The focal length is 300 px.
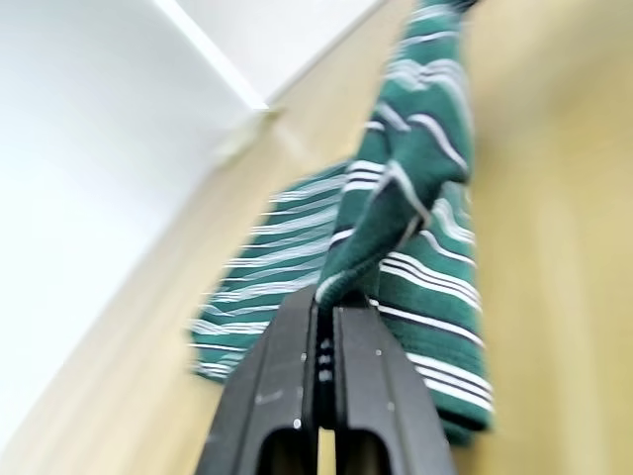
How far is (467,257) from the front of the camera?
0.434ft

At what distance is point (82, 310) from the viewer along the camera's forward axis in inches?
23.73

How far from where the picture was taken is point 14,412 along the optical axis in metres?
0.490

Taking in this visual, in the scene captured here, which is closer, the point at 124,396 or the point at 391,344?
the point at 391,344

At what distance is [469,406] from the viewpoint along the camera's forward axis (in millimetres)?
99

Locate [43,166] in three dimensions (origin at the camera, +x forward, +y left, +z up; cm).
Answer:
(59.6, 55.6, 18.1)

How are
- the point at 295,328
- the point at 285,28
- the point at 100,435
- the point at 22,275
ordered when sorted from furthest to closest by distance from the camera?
the point at 285,28 > the point at 22,275 > the point at 100,435 > the point at 295,328

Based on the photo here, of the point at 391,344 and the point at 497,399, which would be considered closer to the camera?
the point at 391,344

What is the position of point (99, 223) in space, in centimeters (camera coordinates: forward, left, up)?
(66.3, 48.8, 7.5)

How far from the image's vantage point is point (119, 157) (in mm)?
710

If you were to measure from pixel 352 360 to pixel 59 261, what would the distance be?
749 mm

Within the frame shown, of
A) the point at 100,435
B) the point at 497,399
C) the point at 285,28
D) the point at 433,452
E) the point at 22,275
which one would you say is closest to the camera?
the point at 433,452

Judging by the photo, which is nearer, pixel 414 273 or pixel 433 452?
pixel 433 452

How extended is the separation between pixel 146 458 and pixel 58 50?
2.784 ft

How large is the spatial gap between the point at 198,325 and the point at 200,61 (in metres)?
0.899

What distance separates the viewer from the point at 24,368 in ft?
1.704

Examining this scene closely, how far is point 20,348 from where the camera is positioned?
52.5 cm

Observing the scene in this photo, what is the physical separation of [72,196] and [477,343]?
79.4 cm

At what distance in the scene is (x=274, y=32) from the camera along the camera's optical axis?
80.1cm

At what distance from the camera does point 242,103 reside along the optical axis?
3.110 ft

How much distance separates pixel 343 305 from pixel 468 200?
129mm

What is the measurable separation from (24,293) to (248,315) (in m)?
0.574

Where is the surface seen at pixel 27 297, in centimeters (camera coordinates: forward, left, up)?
(54.7, 54.1, -7.4)
